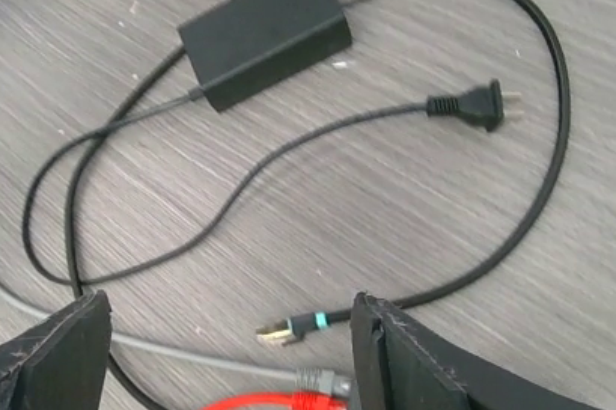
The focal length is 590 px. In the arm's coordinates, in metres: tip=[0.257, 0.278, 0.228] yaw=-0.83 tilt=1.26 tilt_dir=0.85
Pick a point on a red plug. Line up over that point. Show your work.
Red plug: pixel (324, 407)
Going straight down, the gripper lands at: (349, 396)
Gap right in the image ≈ -0.015 m
Gap up in the image ≈ -0.006 m
Image right, in the arm's axes = (cos(yaw), sin(yaw)) = (cos(-0.83), sin(-0.83)) = (0.675, -0.738)
Image up, in the arm's axes = (-sin(yaw), cos(yaw)) = (0.738, 0.675)
Move = gap right × image right + gap up × image up = -0.015 × (0.675, -0.738) + (-0.006) × (0.738, 0.675) = (-0.015, 0.007) m
Target = tip + move = (0.257, 0.278) + (-0.015, 0.007) = (0.242, 0.285) m
Length of the move = √((-0.015)² + 0.007²) = 0.017 m
Already lined up (within 0.02 m)? 0.017 < 0.02, so yes
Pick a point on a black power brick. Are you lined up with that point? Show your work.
Black power brick: pixel (280, 26)
Going straight down, the gripper lands at: (349, 396)
Gap right in the image ≈ -0.027 m
Gap up in the image ≈ 0.230 m
Image right, in the arm's axes = (cos(yaw), sin(yaw)) = (cos(-0.83), sin(-0.83)) = (0.675, -0.738)
Image up, in the arm's axes = (-sin(yaw), cos(yaw)) = (0.738, 0.675)
Move = gap right × image right + gap up × image up = -0.027 × (0.675, -0.738) + 0.230 × (0.738, 0.675) = (0.152, 0.175) m
Target = tip + move = (0.257, 0.278) + (0.152, 0.175) = (0.409, 0.453) m
Length of the move = √(0.152² + 0.175²) = 0.232 m
Lined up (within 0.02 m)? 0.232 ≥ 0.02, so no
